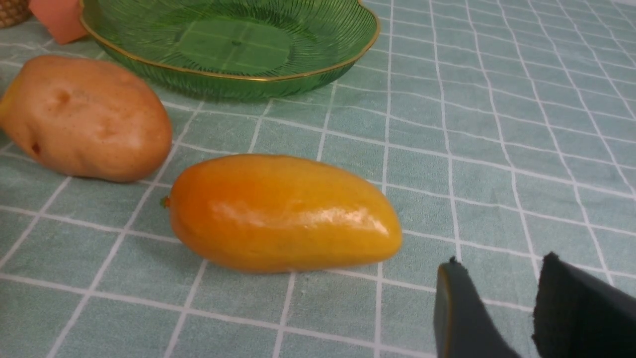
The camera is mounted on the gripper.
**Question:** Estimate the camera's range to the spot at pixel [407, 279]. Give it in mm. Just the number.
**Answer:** 253

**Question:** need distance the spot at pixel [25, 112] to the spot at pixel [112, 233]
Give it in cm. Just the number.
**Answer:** 7.7

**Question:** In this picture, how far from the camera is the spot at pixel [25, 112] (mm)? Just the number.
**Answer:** 236

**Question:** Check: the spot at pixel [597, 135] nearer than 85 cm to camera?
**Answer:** Yes

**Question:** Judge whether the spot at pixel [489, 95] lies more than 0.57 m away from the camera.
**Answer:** No

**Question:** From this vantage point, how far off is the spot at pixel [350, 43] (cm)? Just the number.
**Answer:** 41.4

